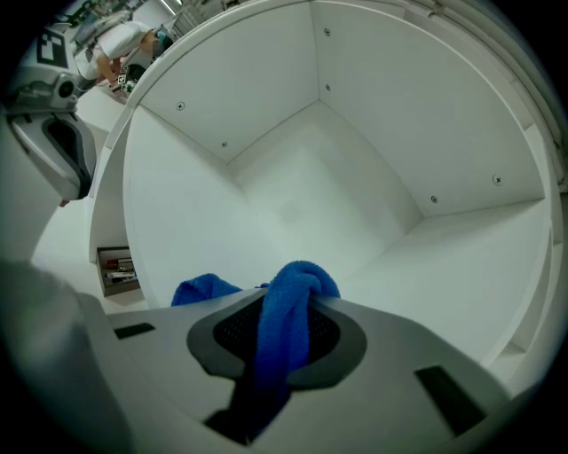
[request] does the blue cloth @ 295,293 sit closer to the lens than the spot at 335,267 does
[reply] Yep.
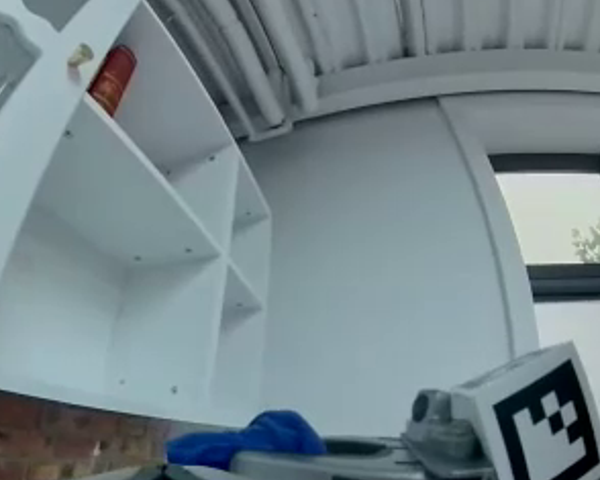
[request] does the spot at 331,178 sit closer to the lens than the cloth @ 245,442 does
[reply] Nope.
